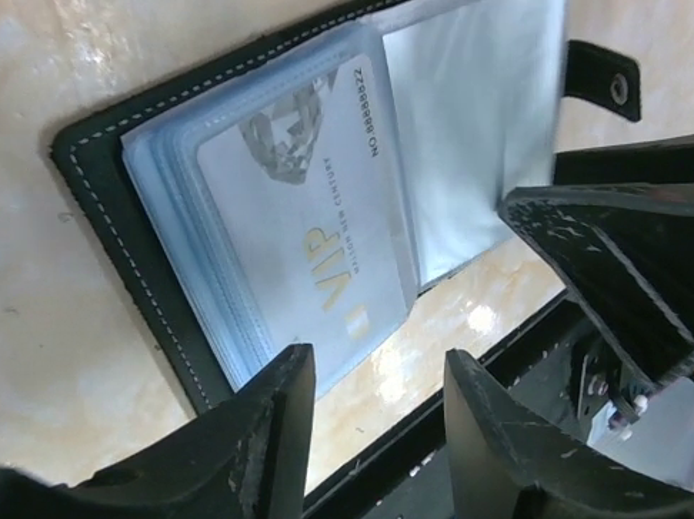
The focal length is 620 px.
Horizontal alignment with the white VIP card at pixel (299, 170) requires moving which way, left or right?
Left
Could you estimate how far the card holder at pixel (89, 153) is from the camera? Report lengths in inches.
5 inches
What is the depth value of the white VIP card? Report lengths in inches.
6 inches
